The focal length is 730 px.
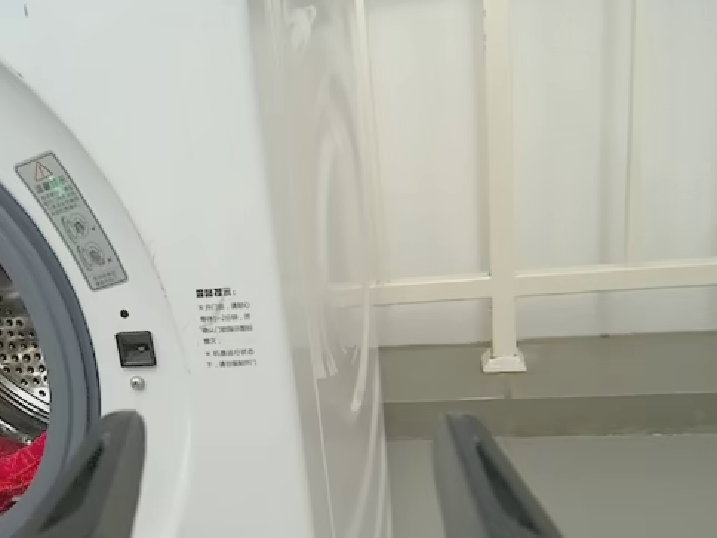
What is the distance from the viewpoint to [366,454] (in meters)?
0.699

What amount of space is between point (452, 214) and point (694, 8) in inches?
20.41

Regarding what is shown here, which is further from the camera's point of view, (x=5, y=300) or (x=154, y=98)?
(x=5, y=300)

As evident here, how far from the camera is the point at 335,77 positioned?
2.032ft

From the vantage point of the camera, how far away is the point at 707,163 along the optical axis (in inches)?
55.78

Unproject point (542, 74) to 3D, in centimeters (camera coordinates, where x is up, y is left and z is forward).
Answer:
(34.7, -32.8, 143.4)

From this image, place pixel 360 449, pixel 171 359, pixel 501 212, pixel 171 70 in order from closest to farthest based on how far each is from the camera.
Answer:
pixel 171 70
pixel 171 359
pixel 360 449
pixel 501 212

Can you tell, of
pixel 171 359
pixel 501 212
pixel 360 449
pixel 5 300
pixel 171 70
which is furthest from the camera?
pixel 501 212

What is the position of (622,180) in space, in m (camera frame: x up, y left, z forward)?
(0.158, -0.483, 1.449)

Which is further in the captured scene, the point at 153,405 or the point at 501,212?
the point at 501,212

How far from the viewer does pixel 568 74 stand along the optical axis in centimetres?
142.9

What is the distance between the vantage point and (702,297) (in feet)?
4.879

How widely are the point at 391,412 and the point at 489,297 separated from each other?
0.287 m

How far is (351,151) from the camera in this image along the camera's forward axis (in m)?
0.702

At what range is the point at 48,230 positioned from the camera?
1.357ft

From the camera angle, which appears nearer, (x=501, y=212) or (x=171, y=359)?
(x=171, y=359)

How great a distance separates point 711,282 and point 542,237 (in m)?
0.303

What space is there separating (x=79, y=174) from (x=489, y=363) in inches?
42.28

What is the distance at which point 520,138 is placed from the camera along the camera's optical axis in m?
1.458

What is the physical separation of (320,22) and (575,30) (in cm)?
97.6

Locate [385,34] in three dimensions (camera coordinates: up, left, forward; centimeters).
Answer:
(42.5, -4.4, 142.7)

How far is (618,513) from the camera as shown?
40.86 inches

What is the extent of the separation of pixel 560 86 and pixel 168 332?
117.7 centimetres
